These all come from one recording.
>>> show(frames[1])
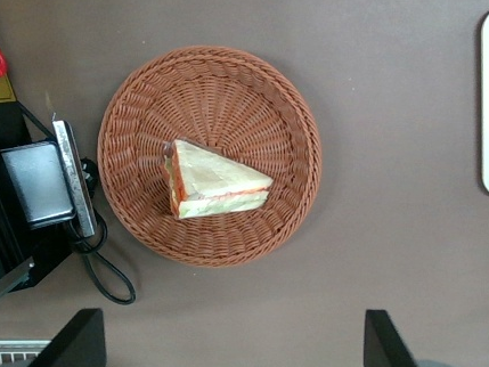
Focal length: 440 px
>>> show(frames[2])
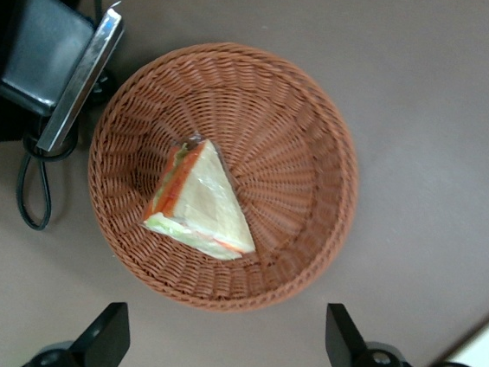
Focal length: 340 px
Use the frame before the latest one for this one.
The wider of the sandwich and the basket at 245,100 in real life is the basket.
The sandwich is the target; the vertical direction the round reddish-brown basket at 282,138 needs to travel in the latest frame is down.
